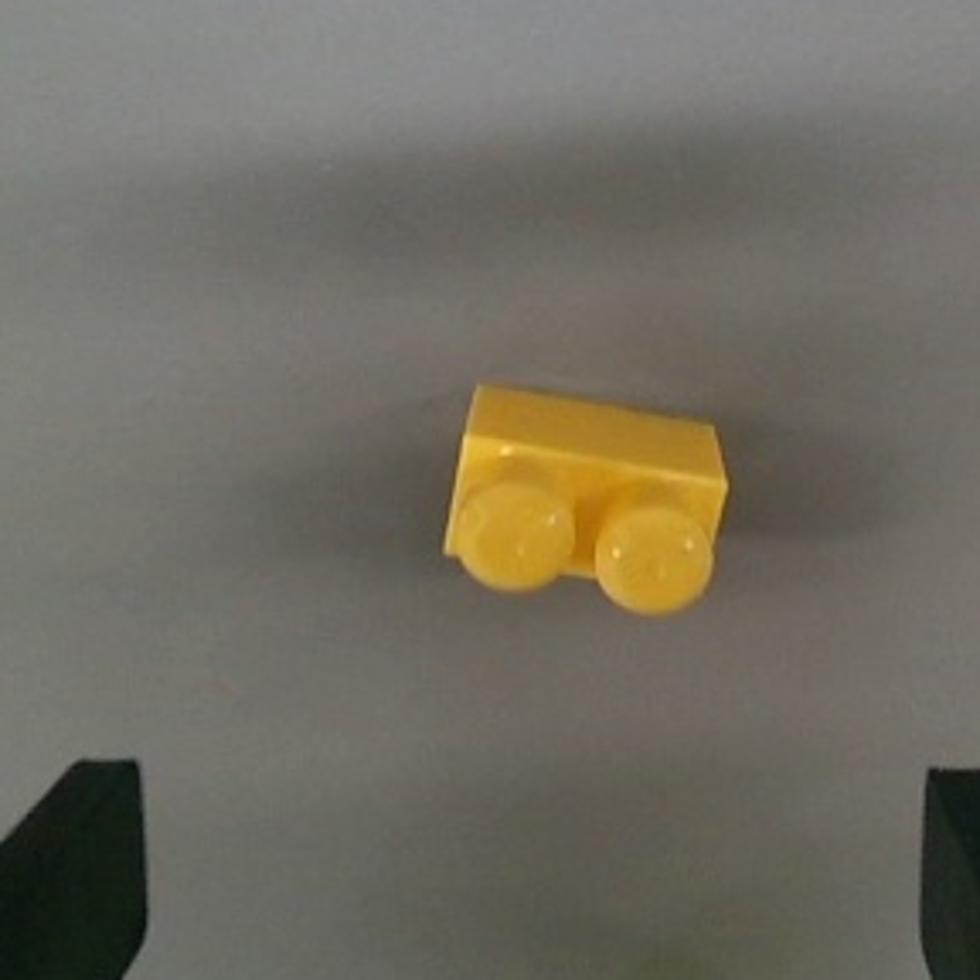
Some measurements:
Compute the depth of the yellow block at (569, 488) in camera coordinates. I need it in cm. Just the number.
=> 30.3
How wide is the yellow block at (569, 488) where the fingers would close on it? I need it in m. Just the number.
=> 0.042
